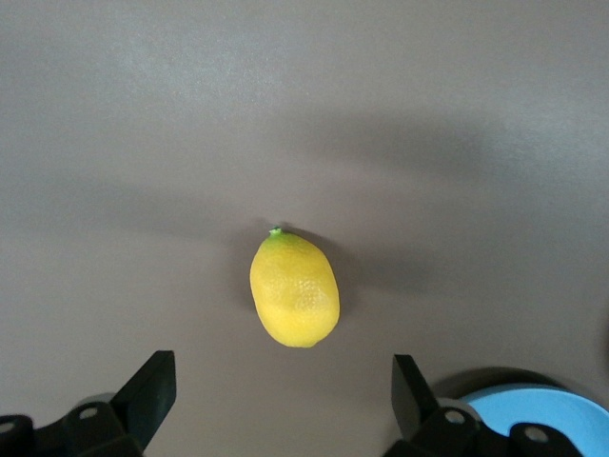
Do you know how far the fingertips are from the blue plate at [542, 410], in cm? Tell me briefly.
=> The gap is 30.0 cm.
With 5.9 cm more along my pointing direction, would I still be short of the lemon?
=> yes
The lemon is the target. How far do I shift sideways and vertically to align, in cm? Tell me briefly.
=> Shift 0.1 cm to the right and 1.5 cm up.
